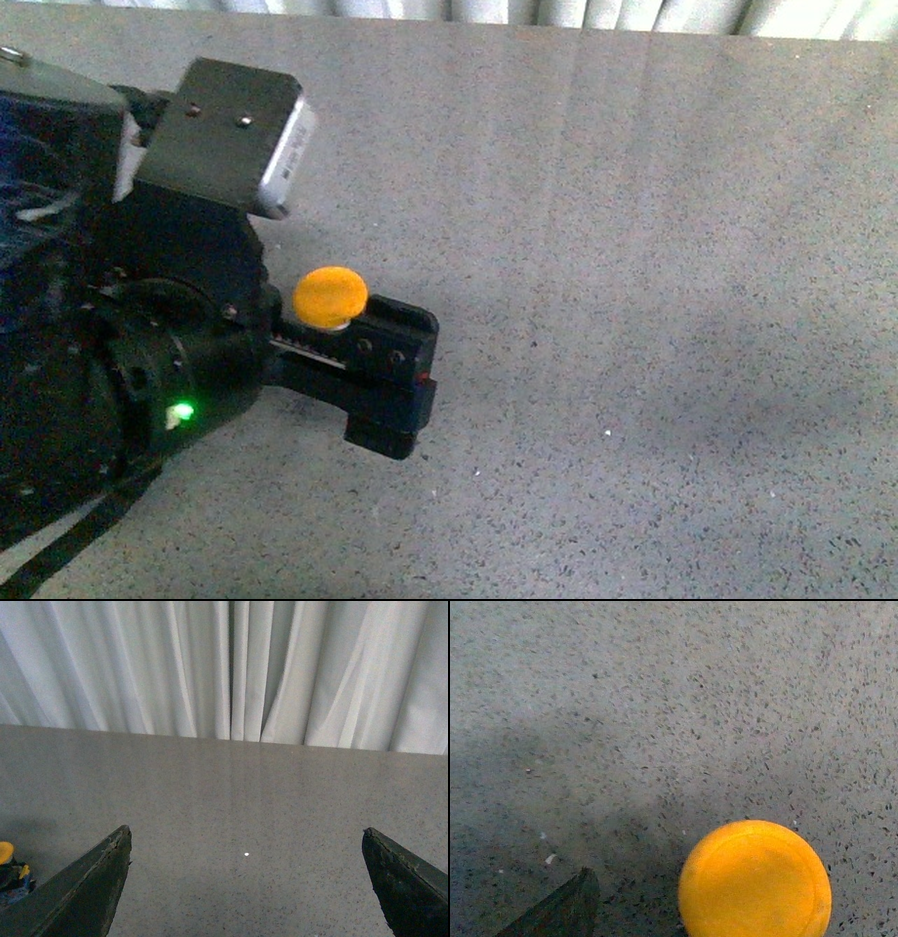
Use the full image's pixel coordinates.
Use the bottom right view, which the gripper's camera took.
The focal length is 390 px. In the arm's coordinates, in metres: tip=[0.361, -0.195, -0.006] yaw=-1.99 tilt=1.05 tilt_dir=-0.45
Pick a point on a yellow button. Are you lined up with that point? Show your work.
Yellow button: pixel (754, 897)
Where the gripper would land if lowered straight down: (752, 883)
Error right in the picture ≈ 0.000 m
Error up in the picture ≈ -0.007 m
Picture right, in the arm's axes = (cos(yaw), sin(yaw)) = (cos(-1.99), sin(-1.99)) = (-0.407, -0.913)
Picture up, in the arm's axes = (-sin(yaw), cos(yaw)) = (0.913, -0.407)
Move = error right × picture right + error up × picture up = 0.000 × (-0.407, -0.913) + (-0.007) × (0.913, -0.407) = (-0.006, 0.003) m
Target = tip + move = (0.361, -0.195) + (-0.006, 0.003) = (0.355, -0.192) m
Distance to move = √((-0.006)² + 0.003²) = 0.007 m
Lined up (within 0.02 m)? 0.007 < 0.02, so yes
